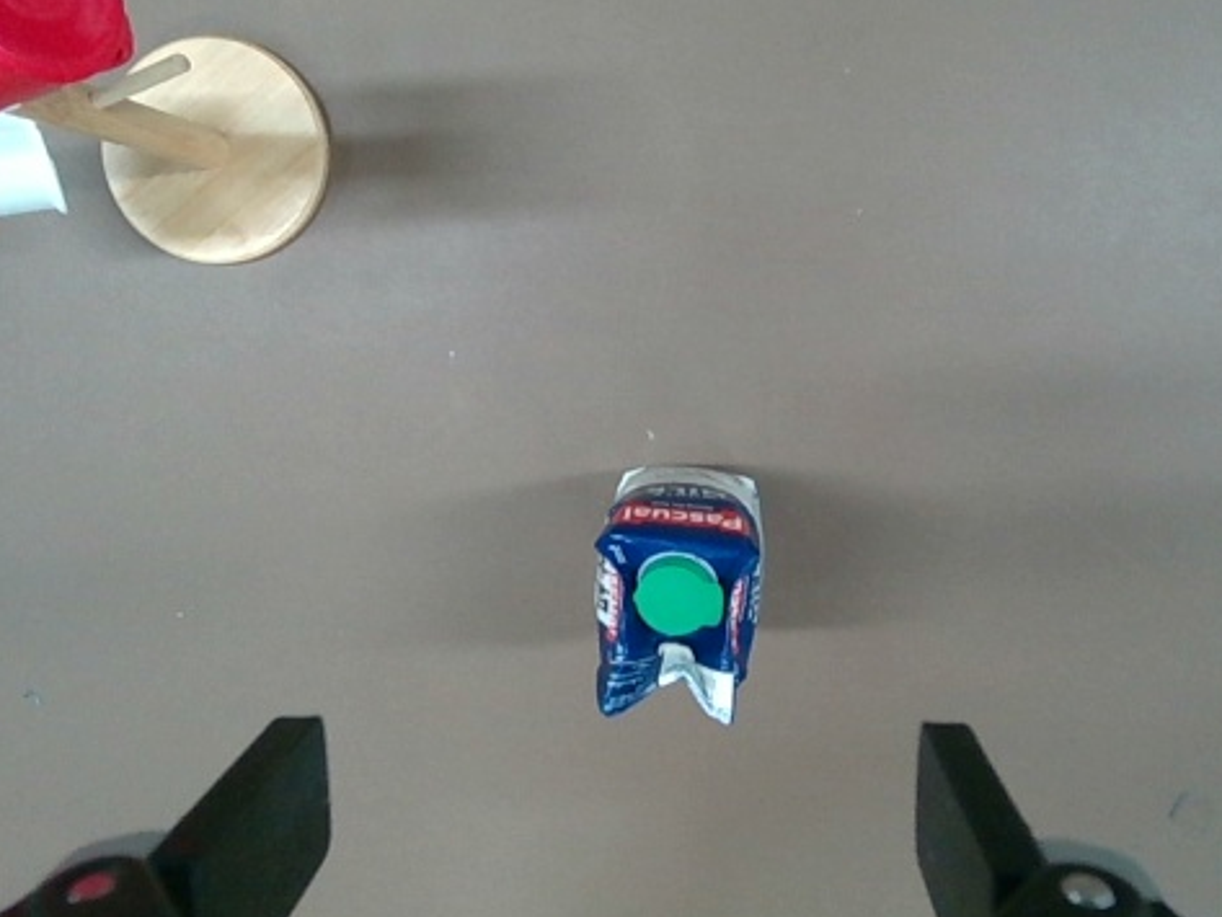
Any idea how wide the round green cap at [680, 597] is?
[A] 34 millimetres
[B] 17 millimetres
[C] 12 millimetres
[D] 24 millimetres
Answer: [A]
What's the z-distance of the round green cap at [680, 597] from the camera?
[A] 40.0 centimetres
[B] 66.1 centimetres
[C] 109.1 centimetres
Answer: [A]
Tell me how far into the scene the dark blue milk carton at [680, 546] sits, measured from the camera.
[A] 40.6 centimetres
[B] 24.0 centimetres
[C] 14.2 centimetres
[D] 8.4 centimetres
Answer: [A]
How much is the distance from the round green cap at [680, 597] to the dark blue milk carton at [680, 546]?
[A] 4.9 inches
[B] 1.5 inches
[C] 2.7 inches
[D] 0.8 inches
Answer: [D]
